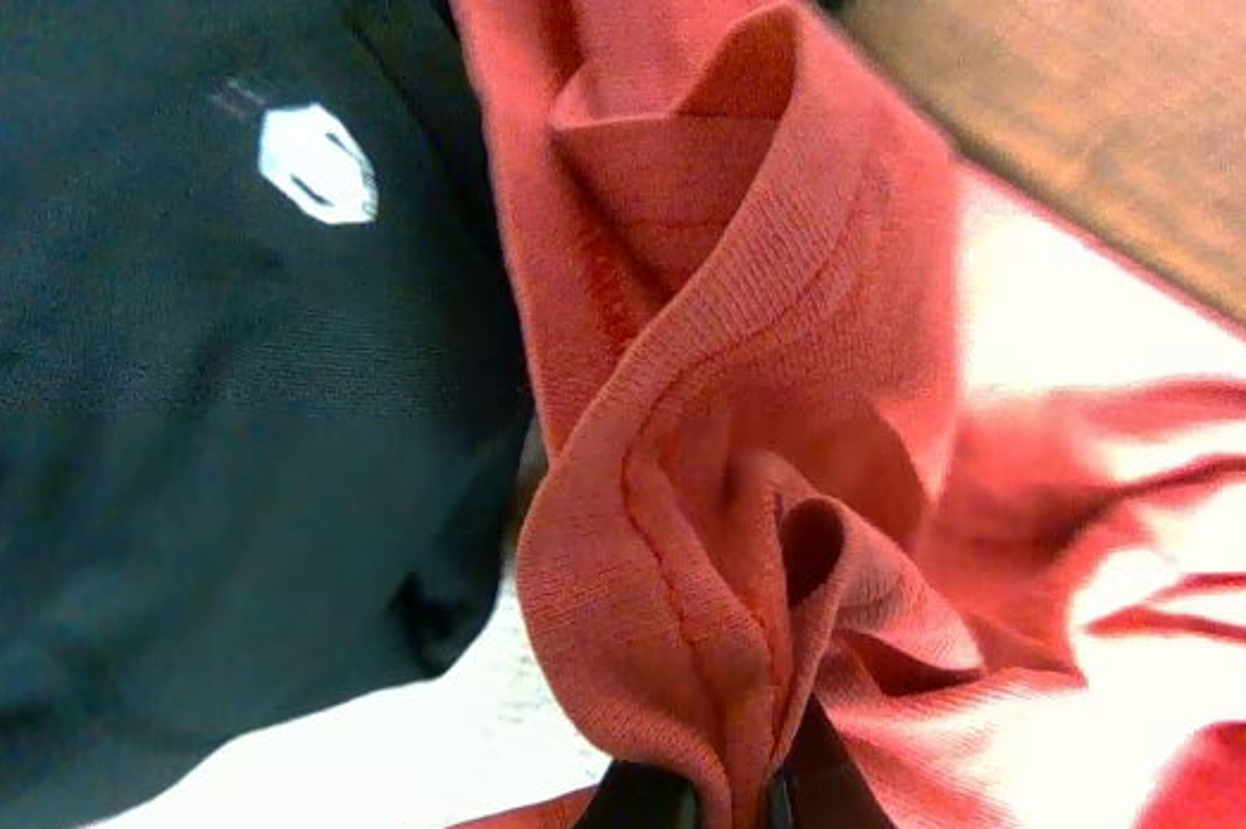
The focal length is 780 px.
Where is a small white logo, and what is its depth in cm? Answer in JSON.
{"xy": [315, 165], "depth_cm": 13.8}
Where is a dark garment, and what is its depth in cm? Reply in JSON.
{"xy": [246, 396], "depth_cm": 14.3}
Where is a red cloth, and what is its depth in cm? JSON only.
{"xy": [1125, 563], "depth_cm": 21.7}
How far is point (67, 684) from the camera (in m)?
0.156
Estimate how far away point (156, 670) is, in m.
0.155
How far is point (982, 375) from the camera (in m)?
0.210
